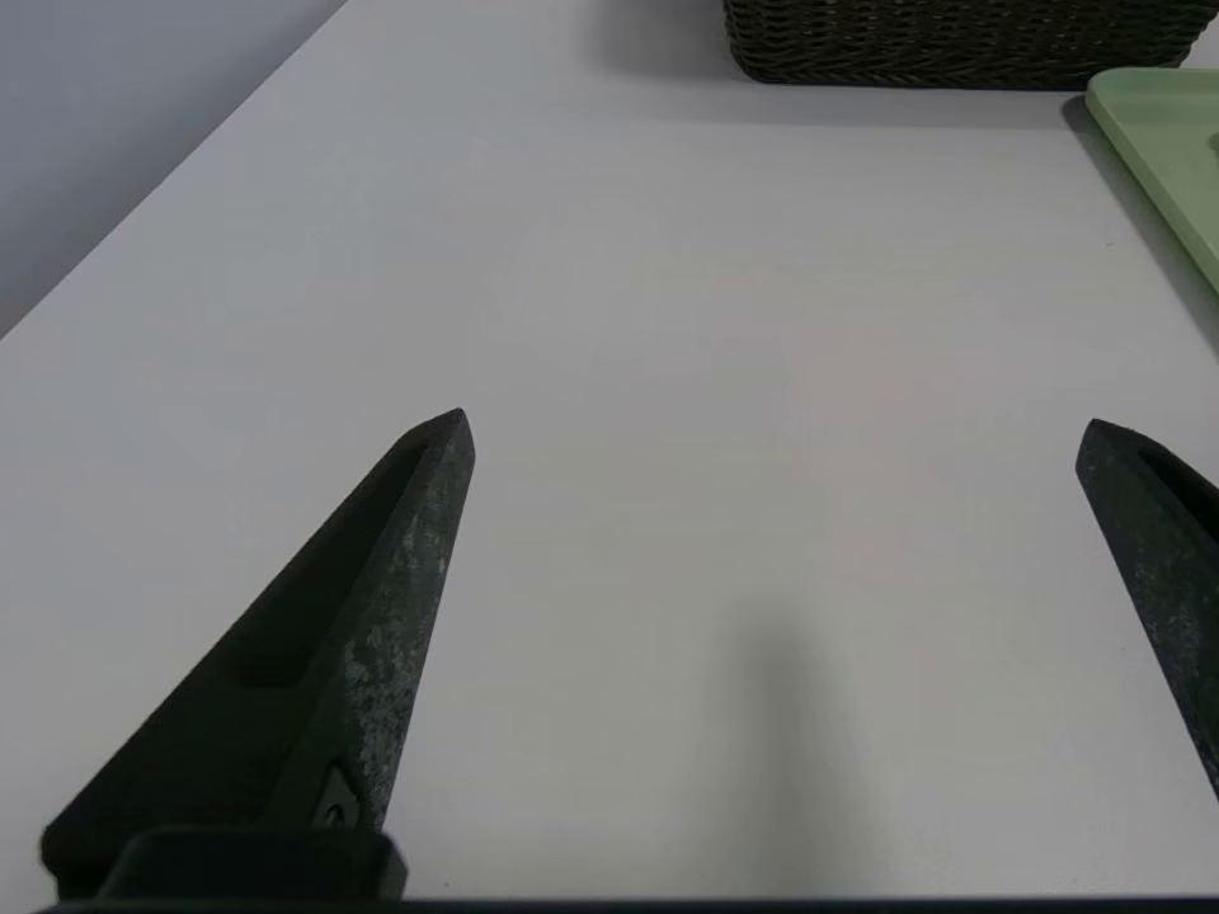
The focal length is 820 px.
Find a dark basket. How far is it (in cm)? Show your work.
Position in the image: (855, 42)
Opposite edges: (732, 45), (1191, 45)
Size in pixels = 1191 - 732 = 459 px
Actual size ~ 23.1 cm
Distance from the camera = focal length * actual size / size in pixels = 820 * 23.1 / 459 = 41.3 cm
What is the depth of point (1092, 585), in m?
0.205
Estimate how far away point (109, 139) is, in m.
0.355
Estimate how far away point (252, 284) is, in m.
0.295
